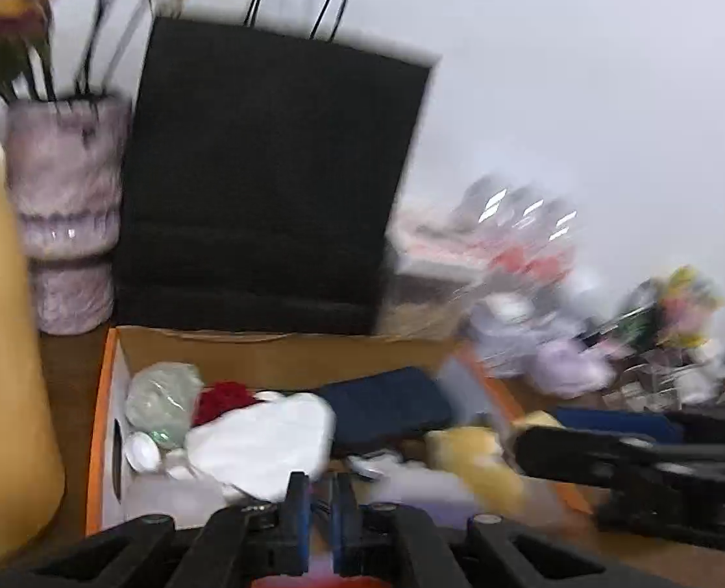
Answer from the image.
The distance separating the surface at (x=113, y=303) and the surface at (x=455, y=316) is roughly 38.1 centimetres.
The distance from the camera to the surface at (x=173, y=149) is 38.9 centimetres.
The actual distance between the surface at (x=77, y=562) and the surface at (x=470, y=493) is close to 30.0 centimetres.
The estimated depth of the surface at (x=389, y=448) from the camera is 38.8 centimetres.
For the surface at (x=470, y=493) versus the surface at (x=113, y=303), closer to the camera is the surface at (x=470, y=493).
